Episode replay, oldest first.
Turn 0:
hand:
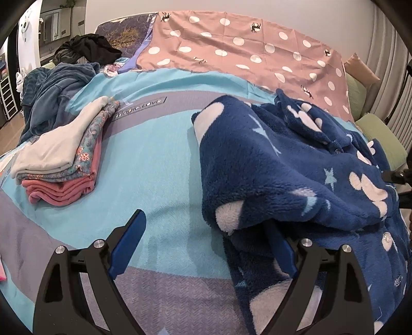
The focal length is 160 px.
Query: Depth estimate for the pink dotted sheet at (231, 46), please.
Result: 70.5 cm.
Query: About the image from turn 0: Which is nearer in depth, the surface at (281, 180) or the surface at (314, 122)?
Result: The surface at (281, 180).
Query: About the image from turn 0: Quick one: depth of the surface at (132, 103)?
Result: 38.2 cm.
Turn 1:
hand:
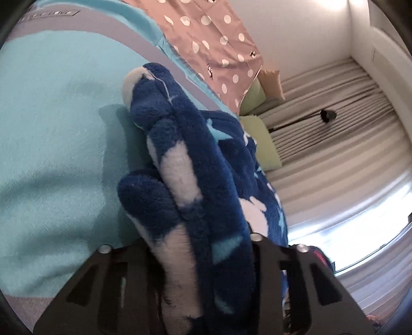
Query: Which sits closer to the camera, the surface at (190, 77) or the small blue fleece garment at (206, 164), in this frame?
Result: The small blue fleece garment at (206, 164).
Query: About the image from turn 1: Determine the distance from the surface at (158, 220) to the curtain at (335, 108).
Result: 180.7 cm.
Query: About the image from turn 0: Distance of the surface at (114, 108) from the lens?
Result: 36.1 cm.
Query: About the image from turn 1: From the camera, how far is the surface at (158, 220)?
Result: 6.6 cm.
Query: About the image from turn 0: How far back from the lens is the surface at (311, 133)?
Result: 21.1 cm.
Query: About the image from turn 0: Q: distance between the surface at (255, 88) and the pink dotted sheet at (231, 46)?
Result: 40.4 cm.
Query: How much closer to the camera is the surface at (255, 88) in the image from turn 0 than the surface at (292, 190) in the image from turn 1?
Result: 70.5 cm.
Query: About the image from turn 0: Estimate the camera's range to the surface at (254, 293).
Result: 7.8 cm.
